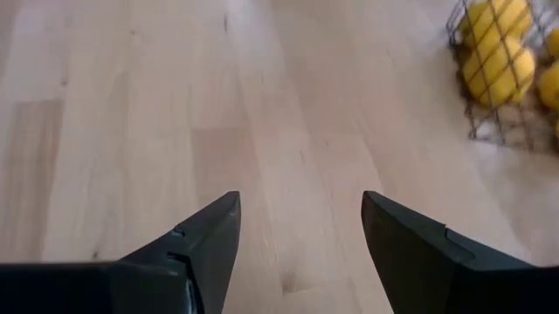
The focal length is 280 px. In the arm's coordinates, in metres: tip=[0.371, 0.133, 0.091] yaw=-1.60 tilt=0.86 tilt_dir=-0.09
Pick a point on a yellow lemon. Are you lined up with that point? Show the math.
Yellow lemon: pixel (548, 84)
Where the gripper would land if lowered straight down: (284, 249)
Offset right in the picture: about 0.270 m
Offset up in the picture: about 0.166 m
Picture right, in the arm's axes = (cos(yaw), sin(yaw)) = (cos(-1.60), sin(-1.60)) = (-0.029, -1.000)
Picture up, in the arm's axes = (-sin(yaw), cos(yaw)) = (1.000, -0.029)
Move = offset right * picture right + offset up * picture up = 0.270 * (-0.029, -1.000) + 0.166 * (1.000, -0.029) = (0.158, -0.275) m
Goal = tip + move = (0.371, 0.133) + (0.158, -0.275) = (0.529, -0.142) m
Length of the move = sqrt(0.158^2 + (-0.275)^2) = 0.317 m
Lined up (within 0.02 m)? 0.317 >= 0.02, so no
